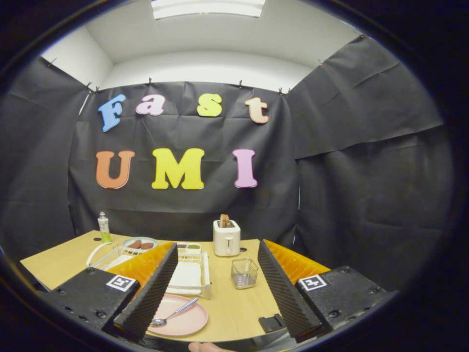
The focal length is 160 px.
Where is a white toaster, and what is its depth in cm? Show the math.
Pixel: (226, 237)
Edges: (213, 238), (240, 238)
Size in the image = 240 - 213 = 27 px
Real size ≈ 12.5 cm
Depth = focal length × real size / size in the image = 160 × 12.5 / 27 = 74.1 cm
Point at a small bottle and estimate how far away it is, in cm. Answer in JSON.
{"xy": [103, 227], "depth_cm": 64.1}
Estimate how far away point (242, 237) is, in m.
1.065
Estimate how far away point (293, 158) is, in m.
1.146
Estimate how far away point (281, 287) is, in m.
0.074
